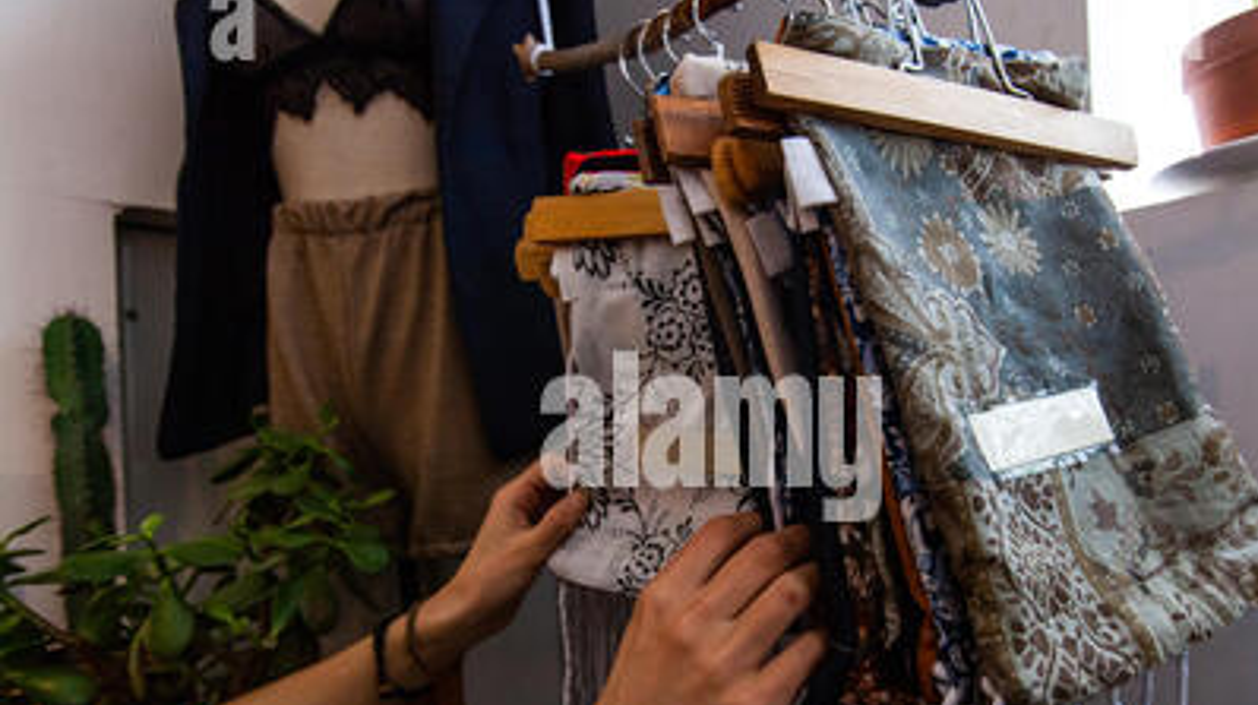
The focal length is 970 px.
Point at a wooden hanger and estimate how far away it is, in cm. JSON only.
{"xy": [934, 109], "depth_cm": 63.0}
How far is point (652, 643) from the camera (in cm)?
61.8
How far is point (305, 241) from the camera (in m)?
1.282
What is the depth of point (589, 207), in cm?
74.4
